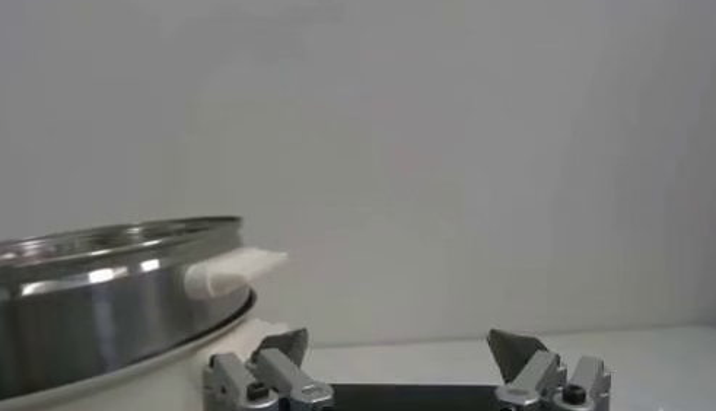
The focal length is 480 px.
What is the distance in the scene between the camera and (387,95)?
2.091 feet

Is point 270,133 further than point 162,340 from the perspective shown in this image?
Yes

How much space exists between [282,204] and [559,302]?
410 mm

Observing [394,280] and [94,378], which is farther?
[394,280]

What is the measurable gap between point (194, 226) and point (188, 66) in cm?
28.8

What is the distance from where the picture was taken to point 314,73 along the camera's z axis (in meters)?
0.653

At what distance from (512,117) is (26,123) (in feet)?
2.336

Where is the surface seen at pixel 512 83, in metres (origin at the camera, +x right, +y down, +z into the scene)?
(0.199, -0.156, 0.612)

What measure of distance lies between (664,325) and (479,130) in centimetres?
37.4

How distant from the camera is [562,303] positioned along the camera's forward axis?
64.3 cm

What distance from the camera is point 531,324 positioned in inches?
25.67

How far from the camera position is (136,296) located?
0.981 feet

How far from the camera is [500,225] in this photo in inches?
24.97

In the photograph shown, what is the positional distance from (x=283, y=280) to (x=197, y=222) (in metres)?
0.214

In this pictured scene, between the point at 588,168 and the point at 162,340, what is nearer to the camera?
the point at 162,340

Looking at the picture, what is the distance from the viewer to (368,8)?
2.055 feet

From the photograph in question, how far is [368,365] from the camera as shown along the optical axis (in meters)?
0.625

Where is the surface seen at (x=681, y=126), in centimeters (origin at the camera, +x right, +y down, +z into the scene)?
(41.4, -10.1, 59.4)

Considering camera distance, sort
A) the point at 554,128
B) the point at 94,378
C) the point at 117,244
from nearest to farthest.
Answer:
the point at 94,378
the point at 117,244
the point at 554,128

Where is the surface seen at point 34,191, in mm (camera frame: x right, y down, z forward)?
(-500, -21, 756)

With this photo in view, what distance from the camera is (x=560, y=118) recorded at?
24.01 inches

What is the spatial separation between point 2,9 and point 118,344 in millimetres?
668

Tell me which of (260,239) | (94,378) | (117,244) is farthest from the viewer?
(260,239)
